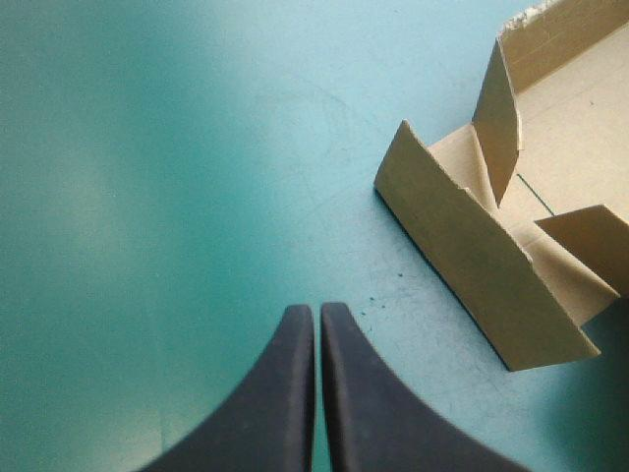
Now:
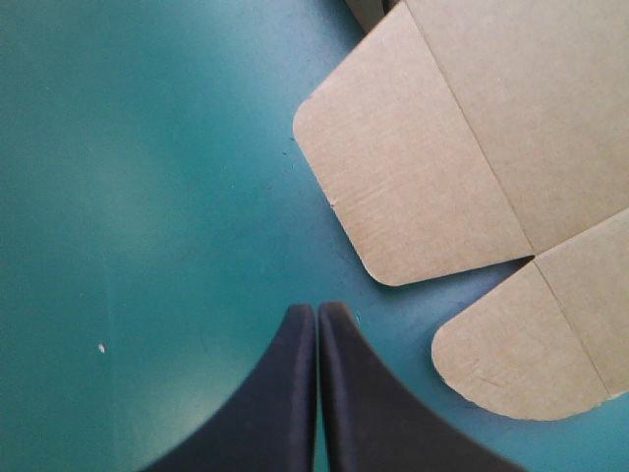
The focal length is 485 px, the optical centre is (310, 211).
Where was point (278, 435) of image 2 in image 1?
on the gripper
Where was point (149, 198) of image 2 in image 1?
[213, 351]
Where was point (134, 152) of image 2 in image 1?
[200, 297]
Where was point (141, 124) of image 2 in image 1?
[210, 267]
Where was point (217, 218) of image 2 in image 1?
hidden
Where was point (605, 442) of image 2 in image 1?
out of view
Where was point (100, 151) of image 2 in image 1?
[165, 290]
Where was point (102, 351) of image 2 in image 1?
out of view
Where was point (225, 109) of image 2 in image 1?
[300, 265]
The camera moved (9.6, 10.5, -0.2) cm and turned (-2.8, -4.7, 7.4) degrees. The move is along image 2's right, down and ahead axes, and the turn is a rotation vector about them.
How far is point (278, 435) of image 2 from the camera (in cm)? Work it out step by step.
Same point in image 1: it moves with the camera, so can't triangulate
Depth ≈ 6.6 cm
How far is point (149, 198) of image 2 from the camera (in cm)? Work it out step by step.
Same point in image 1: (213, 351)
Lens distortion: small
With the camera's turn undone = (213, 351) rotated by (2.8, 4.7, -7.4) degrees = (271, 333)
Parallax in y = 333 - 198 = 135 px
Pixels from centre = 333 - 211 = 122 px
Depth = (focal length · move down - pixels from centre · move ahead) / parallax = (485 · 10.5 - 122 · (-0.2)) / 135 = (5092.5 - (-24.4)) / 135 = 5116.9 / 135 = 37.9 cm
